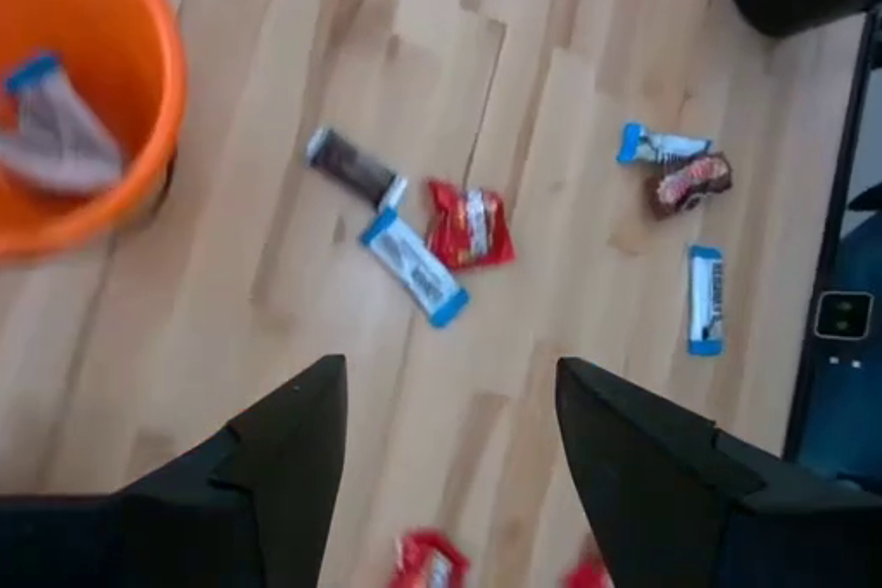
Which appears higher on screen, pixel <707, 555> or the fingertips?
the fingertips
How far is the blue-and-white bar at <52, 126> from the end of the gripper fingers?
0.323m
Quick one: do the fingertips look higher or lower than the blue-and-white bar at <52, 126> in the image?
lower
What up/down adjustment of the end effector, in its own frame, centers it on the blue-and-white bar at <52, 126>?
up 0.031m
